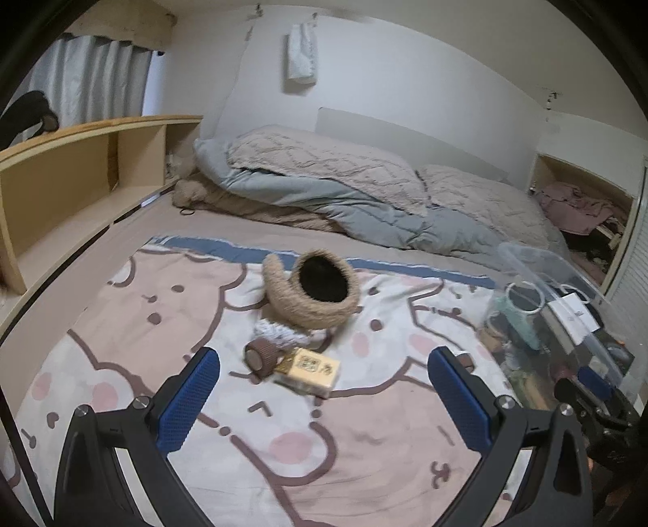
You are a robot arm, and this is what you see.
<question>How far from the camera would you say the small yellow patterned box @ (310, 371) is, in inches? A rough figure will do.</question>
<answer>The small yellow patterned box @ (310, 371) sits about 12 in away.</answer>
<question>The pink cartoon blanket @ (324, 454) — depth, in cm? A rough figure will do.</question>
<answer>22 cm or so.</answer>
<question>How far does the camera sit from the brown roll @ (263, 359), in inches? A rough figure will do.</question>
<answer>Roughly 11 in.</answer>
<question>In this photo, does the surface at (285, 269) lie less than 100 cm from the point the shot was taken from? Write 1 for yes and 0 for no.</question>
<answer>1</answer>
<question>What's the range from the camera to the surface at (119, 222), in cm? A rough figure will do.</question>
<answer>Somewhere near 53 cm.</answer>
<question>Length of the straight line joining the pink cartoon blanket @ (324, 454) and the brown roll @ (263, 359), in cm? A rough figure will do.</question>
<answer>About 14 cm apart.</answer>
